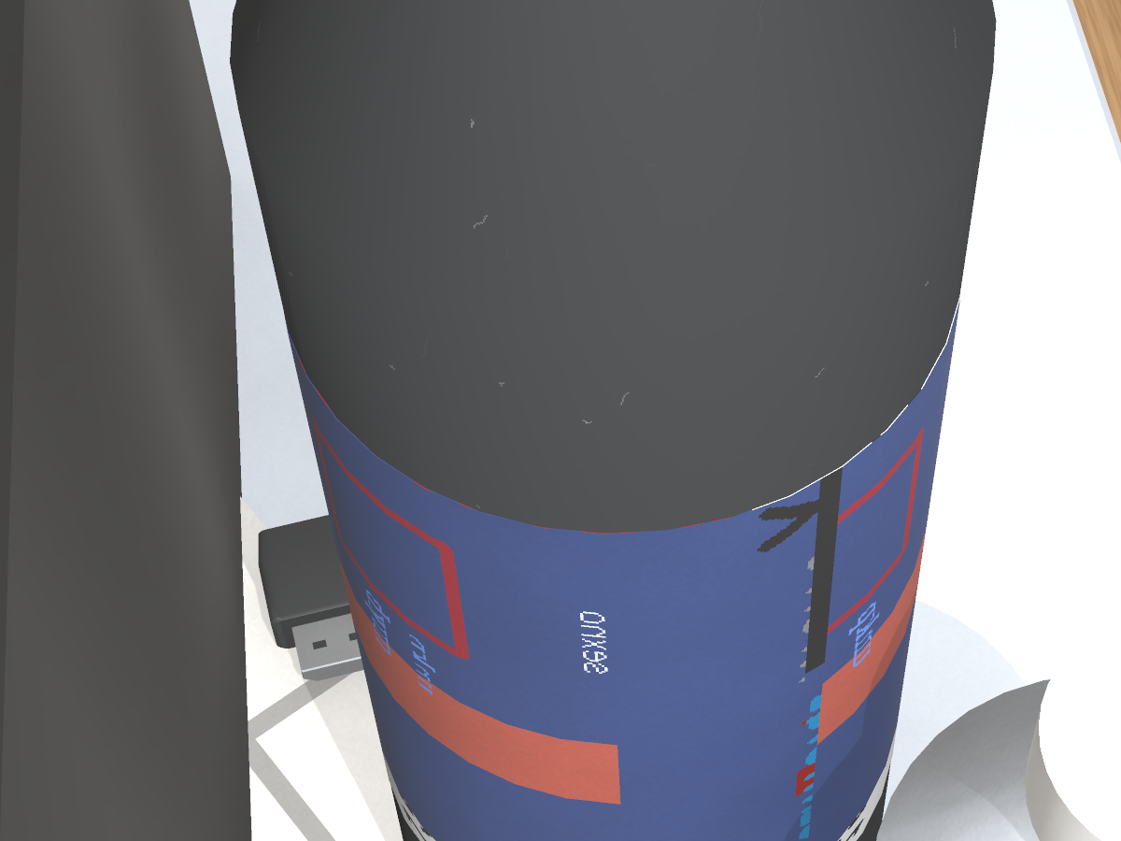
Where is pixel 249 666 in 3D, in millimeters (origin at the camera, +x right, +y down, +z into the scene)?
(-53, 42, 417)

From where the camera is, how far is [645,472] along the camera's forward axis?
0.24 meters

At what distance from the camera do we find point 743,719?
0.957ft

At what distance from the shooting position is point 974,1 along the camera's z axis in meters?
0.24

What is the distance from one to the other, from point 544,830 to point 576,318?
11.1cm

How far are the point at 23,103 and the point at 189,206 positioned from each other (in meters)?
0.14

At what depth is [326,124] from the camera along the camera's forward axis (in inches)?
8.88

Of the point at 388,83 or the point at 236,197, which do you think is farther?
the point at 236,197

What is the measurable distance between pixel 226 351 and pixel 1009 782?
206 mm

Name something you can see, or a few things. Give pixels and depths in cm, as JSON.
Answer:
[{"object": "plug", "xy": [308, 597], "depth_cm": 41.3}]

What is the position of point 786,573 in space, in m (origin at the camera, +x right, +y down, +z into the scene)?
(0.024, 0.017, 0.267)

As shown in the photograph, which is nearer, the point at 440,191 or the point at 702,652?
the point at 440,191

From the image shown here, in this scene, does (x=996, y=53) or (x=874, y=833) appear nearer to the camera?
(x=874, y=833)

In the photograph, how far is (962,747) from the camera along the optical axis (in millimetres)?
291

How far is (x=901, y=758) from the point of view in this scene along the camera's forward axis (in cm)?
40.5

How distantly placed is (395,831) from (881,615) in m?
0.13

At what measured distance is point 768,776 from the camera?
30.7 centimetres

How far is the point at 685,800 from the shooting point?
1.002 ft
